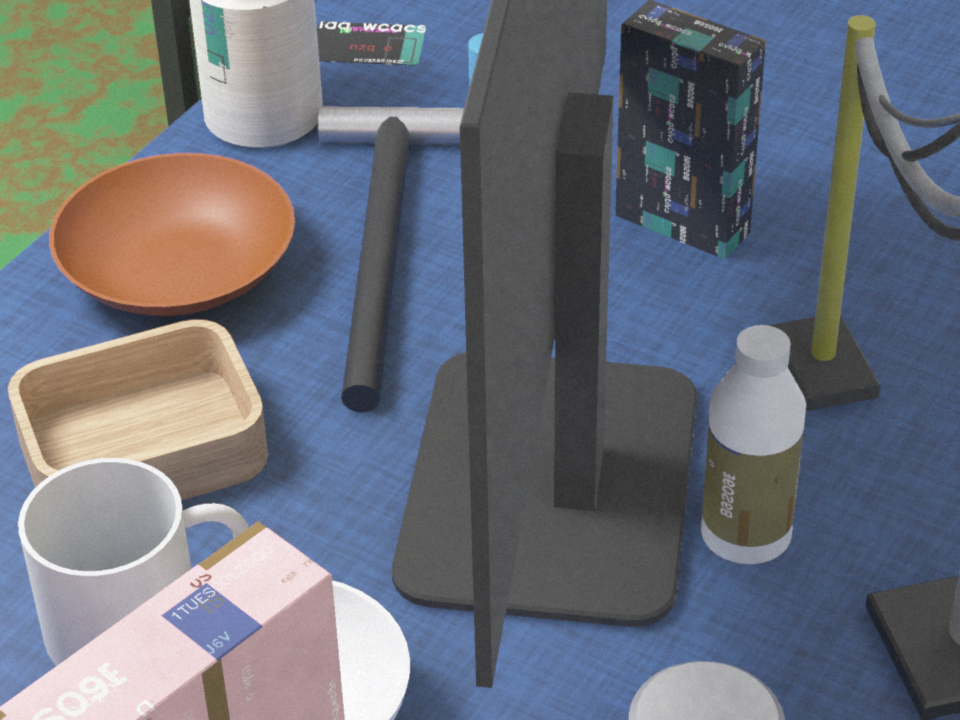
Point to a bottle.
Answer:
(753,451)

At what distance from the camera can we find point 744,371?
49.24 inches

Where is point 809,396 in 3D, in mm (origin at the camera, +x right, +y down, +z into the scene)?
(211, 23, 1420)

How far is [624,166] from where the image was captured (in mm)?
1547

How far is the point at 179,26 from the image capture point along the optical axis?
9.235 ft

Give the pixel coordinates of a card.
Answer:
[370, 43]

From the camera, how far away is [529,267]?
3.608 ft

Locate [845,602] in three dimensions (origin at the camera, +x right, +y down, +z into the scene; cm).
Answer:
(21.5, 14.3, 130.9)

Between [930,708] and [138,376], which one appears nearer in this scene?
[930,708]

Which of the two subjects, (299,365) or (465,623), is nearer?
(465,623)

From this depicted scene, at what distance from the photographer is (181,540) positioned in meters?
1.246

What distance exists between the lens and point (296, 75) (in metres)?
1.612

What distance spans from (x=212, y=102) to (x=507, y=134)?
2.334ft

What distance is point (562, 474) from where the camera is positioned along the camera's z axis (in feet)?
4.384

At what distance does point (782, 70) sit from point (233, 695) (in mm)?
924

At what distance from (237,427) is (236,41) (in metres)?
0.343

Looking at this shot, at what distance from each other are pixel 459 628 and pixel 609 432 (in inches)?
7.07

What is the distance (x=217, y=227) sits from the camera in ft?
5.158

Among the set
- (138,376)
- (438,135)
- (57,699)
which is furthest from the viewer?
(438,135)
